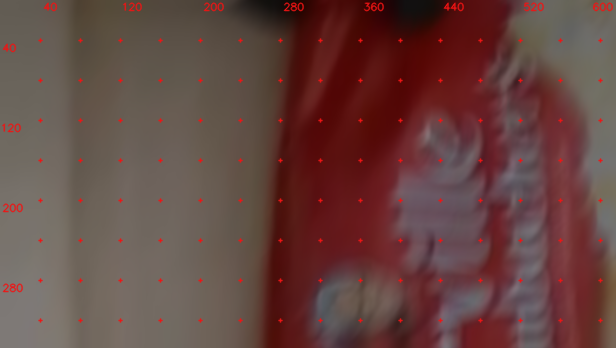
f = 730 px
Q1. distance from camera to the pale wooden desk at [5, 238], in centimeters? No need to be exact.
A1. 9 cm

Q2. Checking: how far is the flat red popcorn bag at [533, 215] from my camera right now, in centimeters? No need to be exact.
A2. 10 cm

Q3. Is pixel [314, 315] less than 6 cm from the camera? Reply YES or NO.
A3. NO

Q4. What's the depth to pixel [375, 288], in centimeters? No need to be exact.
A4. 10 cm

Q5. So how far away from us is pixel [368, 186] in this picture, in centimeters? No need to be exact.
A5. 10 cm

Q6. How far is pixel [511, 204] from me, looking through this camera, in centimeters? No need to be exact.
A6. 10 cm

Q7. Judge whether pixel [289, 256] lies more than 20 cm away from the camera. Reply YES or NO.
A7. NO

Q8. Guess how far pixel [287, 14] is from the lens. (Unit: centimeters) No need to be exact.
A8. 10 cm

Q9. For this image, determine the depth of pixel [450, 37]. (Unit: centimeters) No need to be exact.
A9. 10 cm

